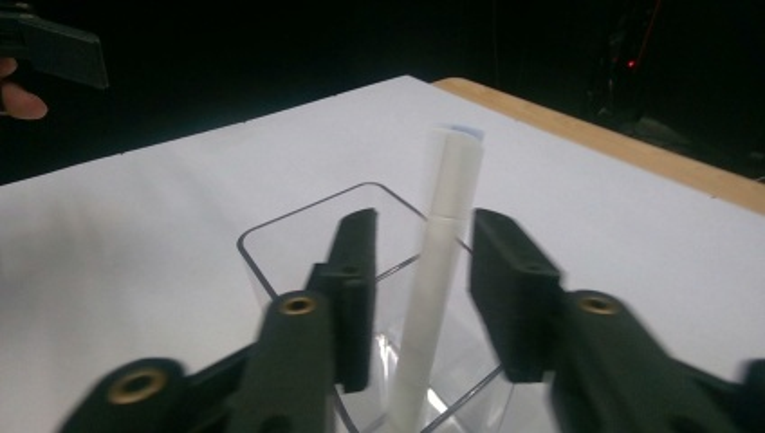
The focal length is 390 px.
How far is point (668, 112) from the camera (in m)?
1.693
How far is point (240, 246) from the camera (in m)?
0.135
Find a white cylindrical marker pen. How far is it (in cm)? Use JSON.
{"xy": [441, 271], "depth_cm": 11.2}
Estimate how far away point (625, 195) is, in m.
0.326
